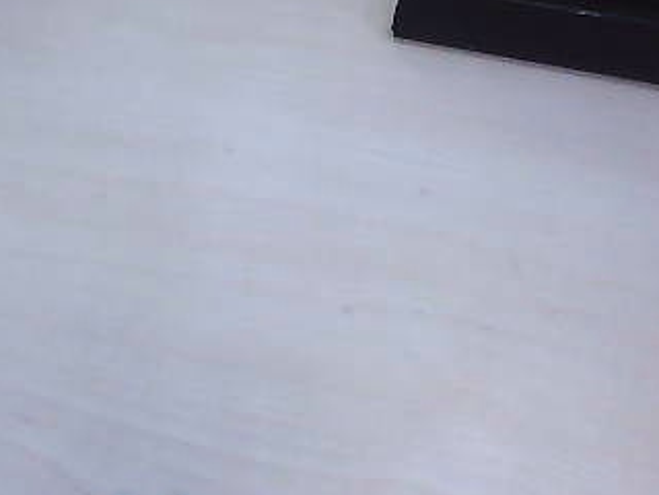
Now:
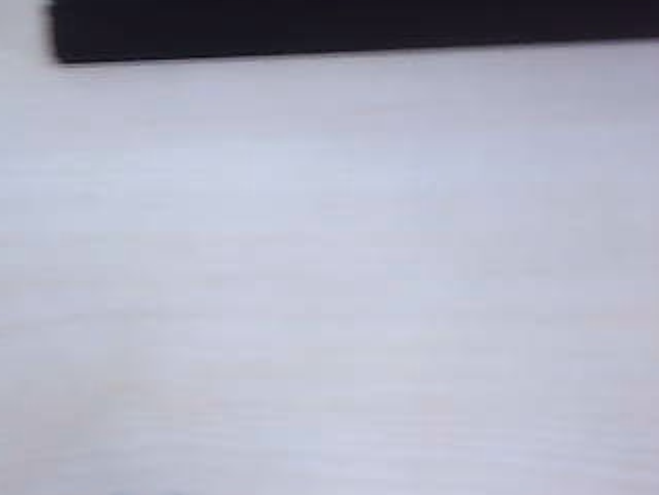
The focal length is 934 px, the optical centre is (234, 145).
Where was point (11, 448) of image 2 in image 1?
[361, 420]
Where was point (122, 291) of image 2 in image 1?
[454, 294]
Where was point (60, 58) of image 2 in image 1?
[394, 31]
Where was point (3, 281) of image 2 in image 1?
[347, 256]
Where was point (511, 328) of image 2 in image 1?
out of view
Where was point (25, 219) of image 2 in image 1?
[365, 198]
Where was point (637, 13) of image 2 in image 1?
out of view
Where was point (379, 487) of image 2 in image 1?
out of view
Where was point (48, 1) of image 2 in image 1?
out of view
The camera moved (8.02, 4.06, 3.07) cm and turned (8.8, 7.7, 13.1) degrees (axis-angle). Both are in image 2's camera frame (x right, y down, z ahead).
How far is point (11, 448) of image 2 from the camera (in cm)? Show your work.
Same point in image 1: (361, 420)
Lens distortion: small
Corrected for the turn = (361, 420) rotated by (-8.8, -7.7, -13.1) degrees = (317, 554)
Disparity in x = 317 − 11 = 306 px
Pixels from centre = 317 − 234 = 83 px
Depth = (focal length × move right − pixels from centre × move ahead) / disparity = (934 × 8.02 − 83 × 3.07) / 306 = (7490.68 − 254.81) / 306 = 7235.87 / 306 = 23.6 cm
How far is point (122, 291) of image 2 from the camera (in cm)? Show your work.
Same point in image 1: (454, 294)
Lens distortion: small
Corrected for the turn = (454, 294) rotated by (-8.8, -7.7, -13.1) degrees = (375, 398)
Disparity in x = 375 − 122 = 253 px
Pixels from centre = 375 − 234 = 141 px
Depth = (focal length × move right − pixels from centre × move ahead) / disparity = (934 × 8.02 − 141 × 3.07) / 253 = (7490.68 − 432.87) / 253 = 7057.81 / 253 = 27.9 cm
